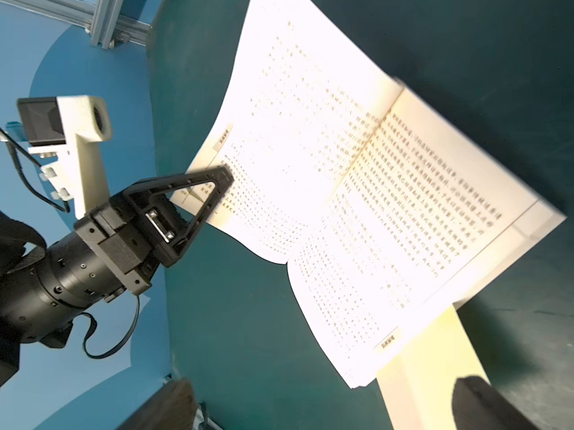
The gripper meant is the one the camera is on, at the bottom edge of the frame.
1. tcp to the sticky note at column 431, row 384 along the approach axis, how far
Answer in millimeters. Leave out the unit.
68
2. What's the horizontal offset of the sticky note at column 431, row 384 from the tool tip in this view (millimeters)?
72 to the right
